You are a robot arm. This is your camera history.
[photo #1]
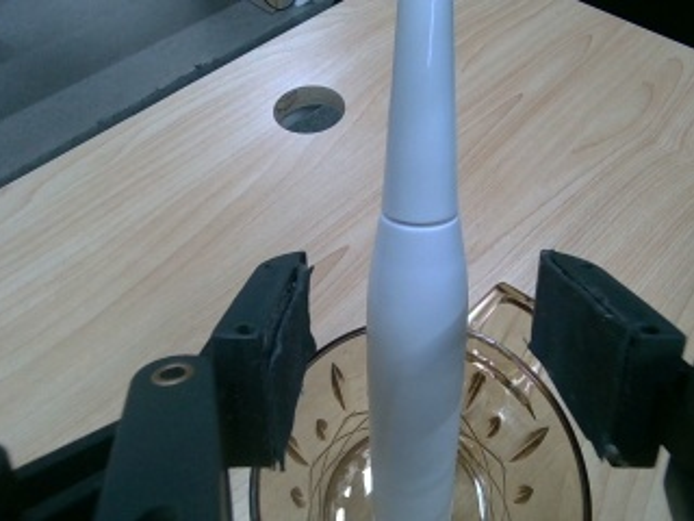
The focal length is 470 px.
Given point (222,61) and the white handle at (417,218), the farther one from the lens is point (222,61).
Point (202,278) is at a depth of 0.26 meters.
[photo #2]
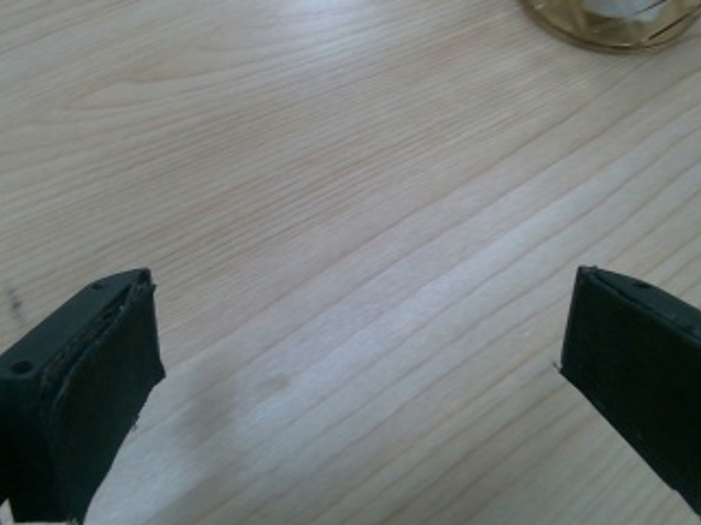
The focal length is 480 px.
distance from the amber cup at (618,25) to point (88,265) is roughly 0.20 meters
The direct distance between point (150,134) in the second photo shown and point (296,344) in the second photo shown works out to 0.09 meters.
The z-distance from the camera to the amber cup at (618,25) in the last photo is 0.18 meters.
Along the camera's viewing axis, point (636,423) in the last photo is 0.08 meters out.
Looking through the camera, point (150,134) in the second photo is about 0.16 meters away.
